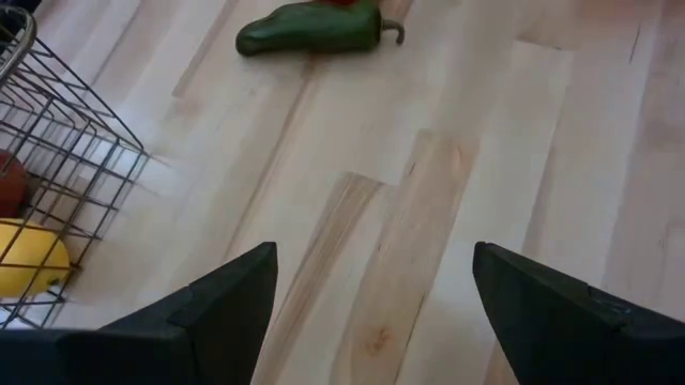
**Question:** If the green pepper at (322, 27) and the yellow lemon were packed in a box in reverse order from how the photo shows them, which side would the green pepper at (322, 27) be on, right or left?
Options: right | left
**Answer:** left

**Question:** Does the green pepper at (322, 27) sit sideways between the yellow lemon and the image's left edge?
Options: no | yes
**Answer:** no

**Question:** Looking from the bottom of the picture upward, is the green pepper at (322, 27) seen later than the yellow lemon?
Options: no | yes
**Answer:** yes

